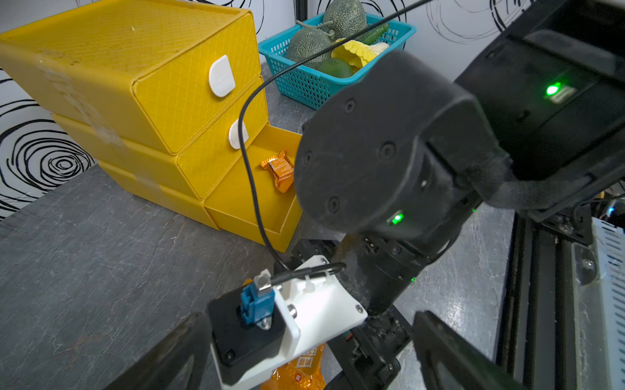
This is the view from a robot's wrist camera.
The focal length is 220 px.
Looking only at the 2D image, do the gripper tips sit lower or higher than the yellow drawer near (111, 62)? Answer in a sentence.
In the 2D image, the gripper tips appear lower than the yellow drawer near (111, 62).
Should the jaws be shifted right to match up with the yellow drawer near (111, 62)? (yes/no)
No.
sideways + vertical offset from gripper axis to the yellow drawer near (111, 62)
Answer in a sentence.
To center the yellow drawer near (111, 62) on the tool axis, the gripper moves 17.9 cm left and 10.1 cm up.
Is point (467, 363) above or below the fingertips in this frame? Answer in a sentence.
Point (467, 363) appears below the fingertips in the frame.
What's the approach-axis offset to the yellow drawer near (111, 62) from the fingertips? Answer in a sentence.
To be level with the yellow drawer near (111, 62), the gripper must still advance 16.4 cm.
